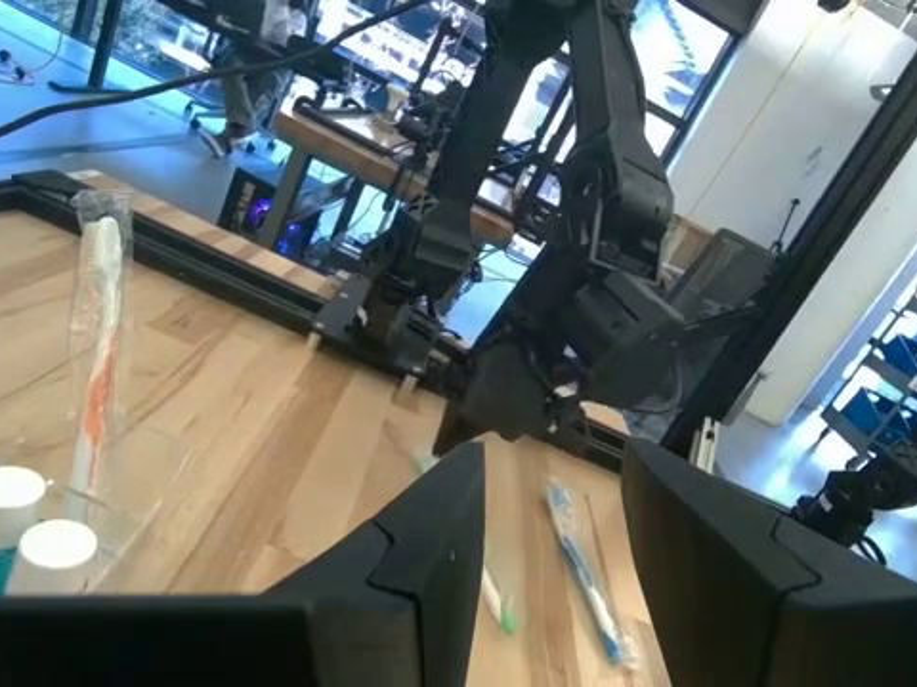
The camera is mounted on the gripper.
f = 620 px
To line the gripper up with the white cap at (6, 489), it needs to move 18.6 cm to the left.
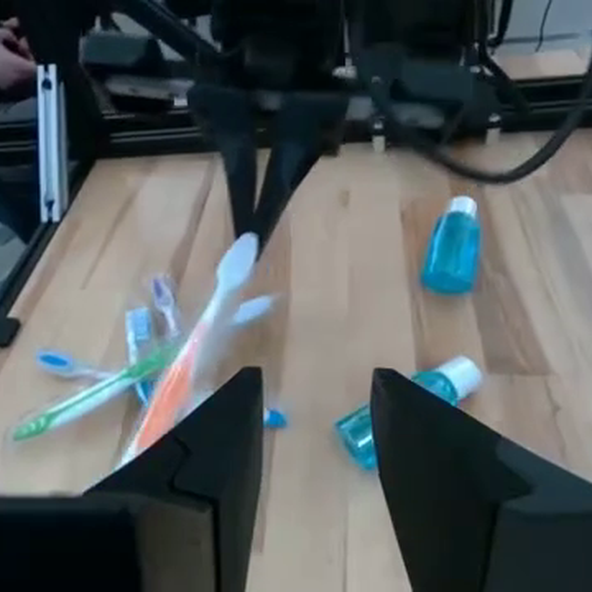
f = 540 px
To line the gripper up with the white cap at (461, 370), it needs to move 10.5 cm to the right.
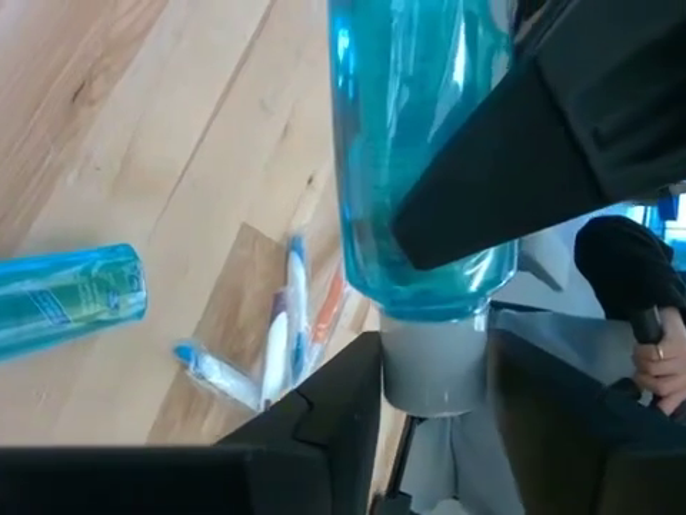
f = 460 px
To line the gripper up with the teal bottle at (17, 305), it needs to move 14.6 cm to the left.
